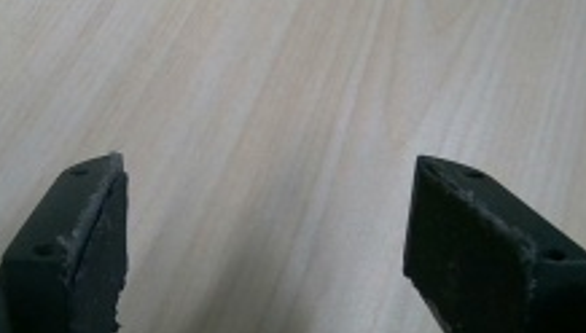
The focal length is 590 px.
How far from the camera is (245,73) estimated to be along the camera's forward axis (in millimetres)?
147

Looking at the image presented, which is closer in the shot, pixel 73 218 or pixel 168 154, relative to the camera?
pixel 73 218

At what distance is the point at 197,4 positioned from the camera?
0.490 ft

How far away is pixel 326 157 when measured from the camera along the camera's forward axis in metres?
0.15

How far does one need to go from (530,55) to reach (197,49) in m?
0.10

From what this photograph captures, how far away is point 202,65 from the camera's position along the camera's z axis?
0.14 m

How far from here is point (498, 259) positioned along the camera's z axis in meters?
0.08

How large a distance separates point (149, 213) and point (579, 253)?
0.280 ft

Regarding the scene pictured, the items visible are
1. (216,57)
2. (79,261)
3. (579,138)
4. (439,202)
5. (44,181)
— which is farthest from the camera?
(579,138)

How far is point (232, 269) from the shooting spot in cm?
13.0

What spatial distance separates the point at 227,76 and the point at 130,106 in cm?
2.6

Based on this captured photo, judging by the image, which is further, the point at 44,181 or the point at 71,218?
the point at 44,181

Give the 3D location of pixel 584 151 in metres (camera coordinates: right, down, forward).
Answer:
(0.079, -0.004, 0.170)

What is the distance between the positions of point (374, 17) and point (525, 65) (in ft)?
0.15

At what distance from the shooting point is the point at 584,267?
73 millimetres

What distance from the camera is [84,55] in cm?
13.6

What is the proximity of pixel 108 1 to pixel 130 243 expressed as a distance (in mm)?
62

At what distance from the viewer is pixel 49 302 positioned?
65mm

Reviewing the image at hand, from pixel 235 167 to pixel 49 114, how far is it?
0.04 m

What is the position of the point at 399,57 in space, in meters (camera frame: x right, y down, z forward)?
(0.028, -0.029, 0.163)

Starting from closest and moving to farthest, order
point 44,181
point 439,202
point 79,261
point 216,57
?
point 79,261 < point 439,202 < point 44,181 < point 216,57

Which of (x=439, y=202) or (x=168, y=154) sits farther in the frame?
(x=168, y=154)

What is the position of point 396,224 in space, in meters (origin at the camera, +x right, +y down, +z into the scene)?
(0.024, 0.014, 0.146)
